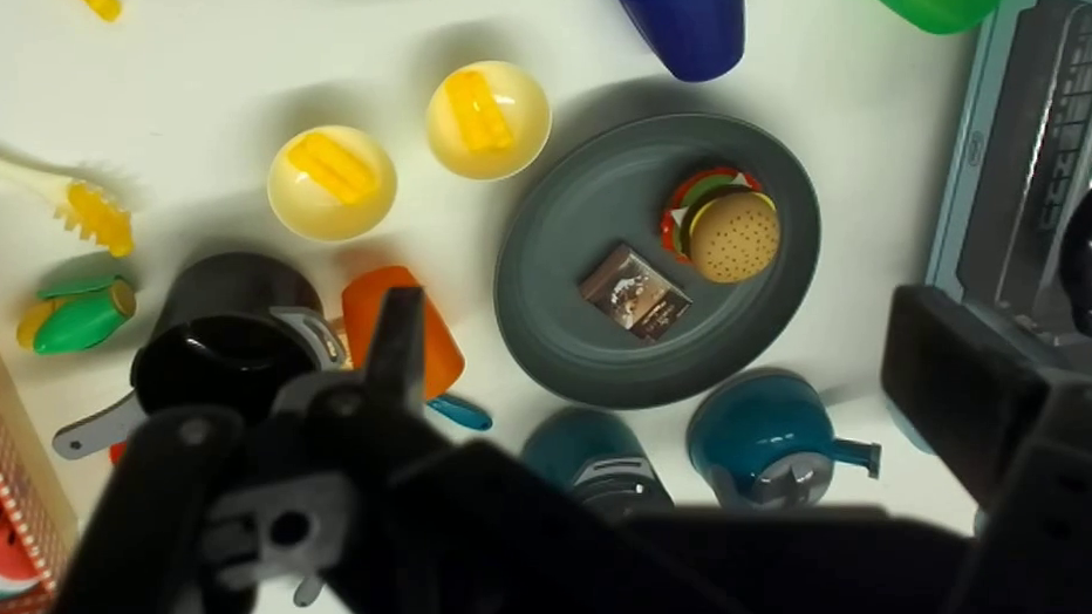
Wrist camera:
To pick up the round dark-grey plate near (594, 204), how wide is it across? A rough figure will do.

The true width of the round dark-grey plate near (594, 204) is 250 mm.

